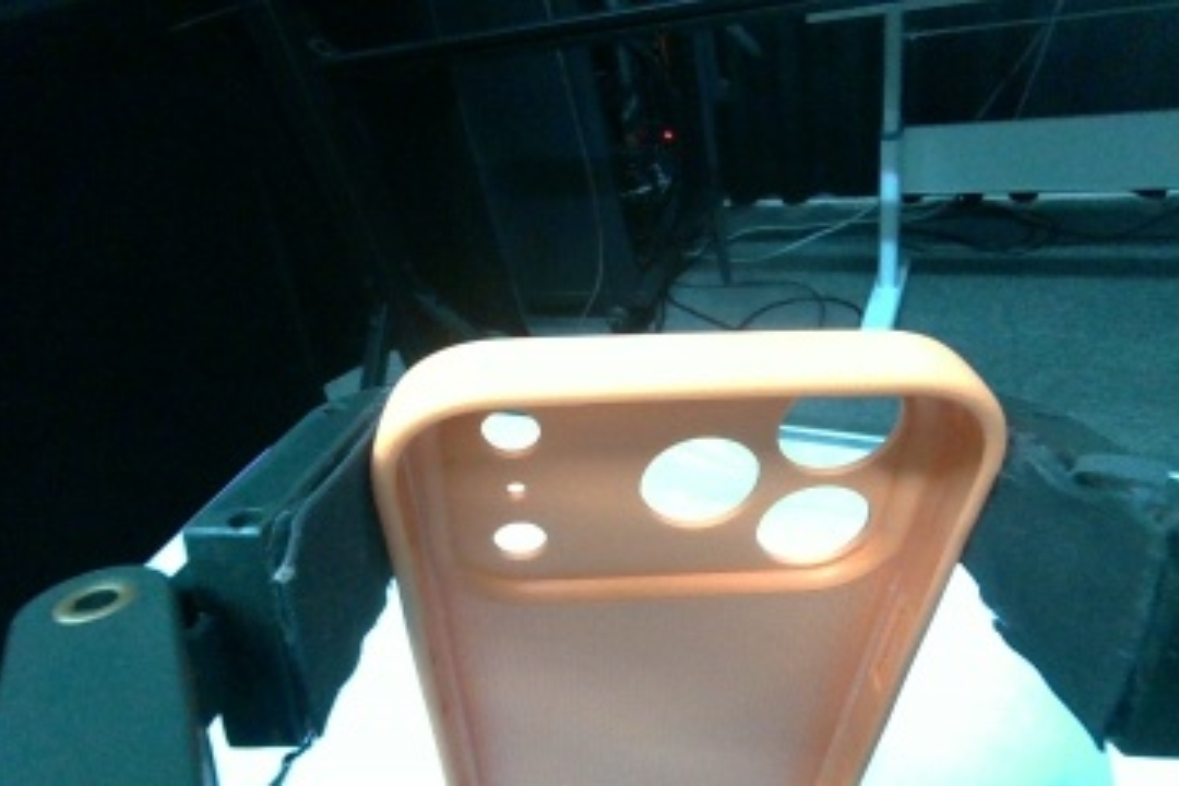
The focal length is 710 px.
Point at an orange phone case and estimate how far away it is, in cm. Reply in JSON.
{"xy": [682, 555], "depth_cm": 9.7}
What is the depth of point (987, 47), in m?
1.556
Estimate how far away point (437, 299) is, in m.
1.581
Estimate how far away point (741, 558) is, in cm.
9.8
